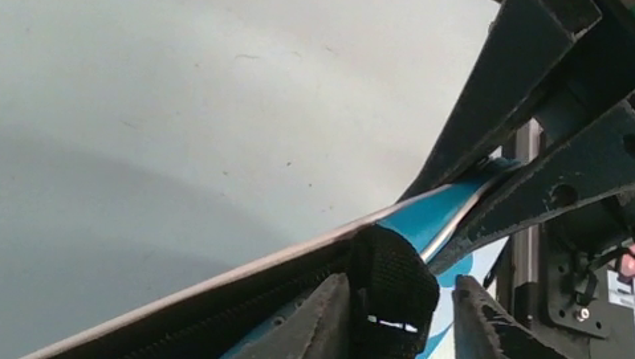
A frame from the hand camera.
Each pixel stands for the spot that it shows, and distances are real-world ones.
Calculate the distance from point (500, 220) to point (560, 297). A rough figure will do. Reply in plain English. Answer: The vector from point (500, 220) to point (560, 297) has a length of 317 millimeters.
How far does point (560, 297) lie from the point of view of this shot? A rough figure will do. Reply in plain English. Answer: Measured from the camera, point (560, 297) is 442 millimeters away.
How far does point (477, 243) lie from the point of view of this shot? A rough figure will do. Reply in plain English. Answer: In this image, the depth of point (477, 243) is roughly 182 millimeters.
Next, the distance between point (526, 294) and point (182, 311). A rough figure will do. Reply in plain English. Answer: The estimated distance from point (182, 311) to point (526, 294) is 369 millimeters.
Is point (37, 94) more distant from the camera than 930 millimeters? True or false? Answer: False.
